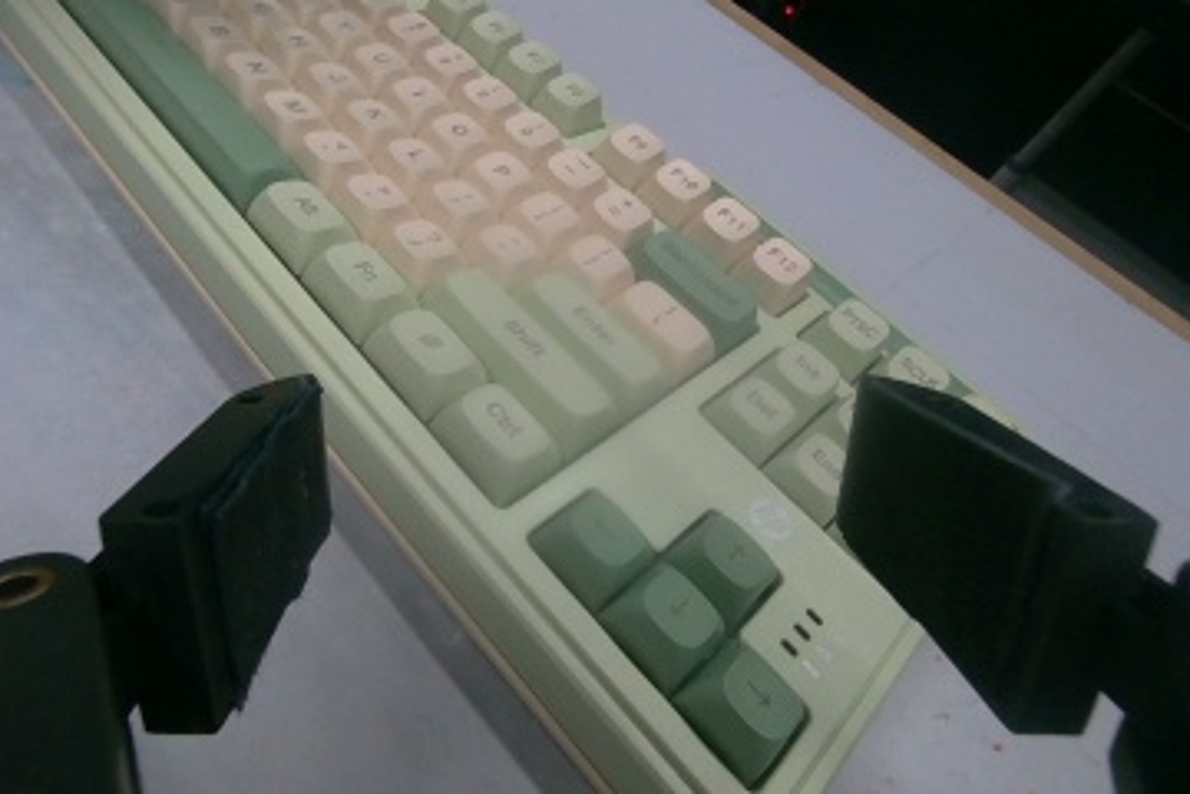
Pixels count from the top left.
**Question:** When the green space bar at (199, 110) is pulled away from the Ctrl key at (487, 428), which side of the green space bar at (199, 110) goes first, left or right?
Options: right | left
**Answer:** left

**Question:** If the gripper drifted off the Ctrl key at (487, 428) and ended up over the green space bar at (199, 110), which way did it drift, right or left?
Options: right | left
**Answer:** left

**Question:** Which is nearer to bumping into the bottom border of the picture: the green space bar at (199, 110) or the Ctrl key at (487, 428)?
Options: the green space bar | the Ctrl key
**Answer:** the Ctrl key

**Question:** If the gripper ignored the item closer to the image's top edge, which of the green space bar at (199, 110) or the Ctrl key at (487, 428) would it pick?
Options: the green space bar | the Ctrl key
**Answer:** the Ctrl key

